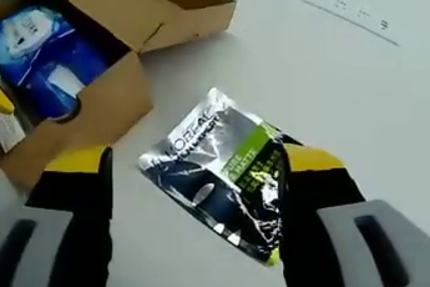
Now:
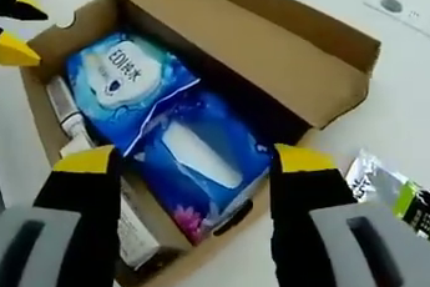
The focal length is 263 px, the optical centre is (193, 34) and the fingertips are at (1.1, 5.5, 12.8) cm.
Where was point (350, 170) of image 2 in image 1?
[197, 106]
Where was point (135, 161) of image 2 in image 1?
[26, 89]
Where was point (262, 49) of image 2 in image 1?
[125, 7]
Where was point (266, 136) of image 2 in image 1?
[109, 63]
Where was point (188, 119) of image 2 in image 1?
[64, 57]
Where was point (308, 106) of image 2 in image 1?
[136, 38]
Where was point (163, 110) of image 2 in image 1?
[47, 52]
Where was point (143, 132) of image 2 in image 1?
[32, 67]
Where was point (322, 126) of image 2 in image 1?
[139, 50]
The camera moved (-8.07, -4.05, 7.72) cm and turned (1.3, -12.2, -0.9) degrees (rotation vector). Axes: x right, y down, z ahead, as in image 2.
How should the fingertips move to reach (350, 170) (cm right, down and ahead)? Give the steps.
Match in image 1: (197, 106)
Lens distortion: too large to triangulate
Depth by eye ≈ 18.6 cm
Right of the camera ≈ 14.5 cm
Down from the camera ≈ 12.5 cm
From the fingertips = (right, down, depth) − fingertips = (14.5, 12.5, 18.6) − (1.1, 5.5, 12.8) = (13.4, 7.0, 5.8) cm
If I closed now, would that point be between the fingertips? no
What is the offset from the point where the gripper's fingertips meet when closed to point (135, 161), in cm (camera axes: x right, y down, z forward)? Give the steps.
Match in image 1: (26, 89)
Lens distortion: large, but it mostly cancels out here
Without the rotation = (26, 89) rotated by (-1.3, 12.2, 0.9) degrees = (95, 87)
Shift in y = 87 − 161 = -74 px
Pixels from centre = 87 − 34 = 53 px
Depth = (focal length × move down − pixels from centre × move ahead) / shift = (263 × (-4.05) − 53 × 7.72) / (-74) = (-1065.15 − 409.16) / (-74) = -1474.31 / (-74) = 19.9 cm
Right of the camera ≈ -4.9 cm
Down from the camera ≈ 10.7 cm
From the fingertips = (right, down, depth) − fingertips = (-4.9, 10.7, 19.9) − (1.1, 5.5, 12.8) = (-6.0, 5.2, 7.1) cm
If I closed now, would that point be between the fingertips? no
